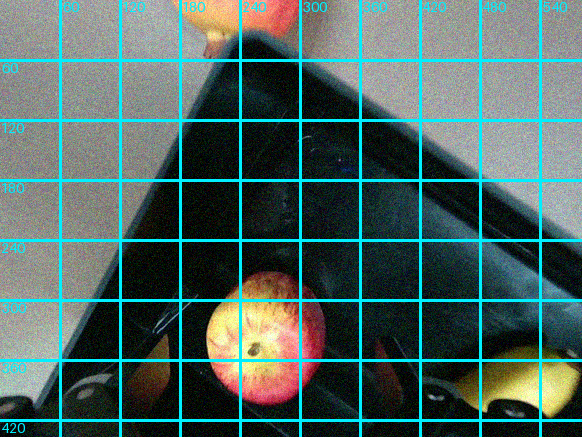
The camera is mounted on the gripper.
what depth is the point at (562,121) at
0.20 meters
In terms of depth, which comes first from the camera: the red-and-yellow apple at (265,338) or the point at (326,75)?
the point at (326,75)
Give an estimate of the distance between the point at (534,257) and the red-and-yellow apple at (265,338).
0.17 meters
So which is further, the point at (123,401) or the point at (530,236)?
the point at (530,236)
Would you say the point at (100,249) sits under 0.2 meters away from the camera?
no
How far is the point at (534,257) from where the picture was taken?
0.22 meters
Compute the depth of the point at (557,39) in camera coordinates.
0.20 meters
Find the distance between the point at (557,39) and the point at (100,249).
0.34 meters
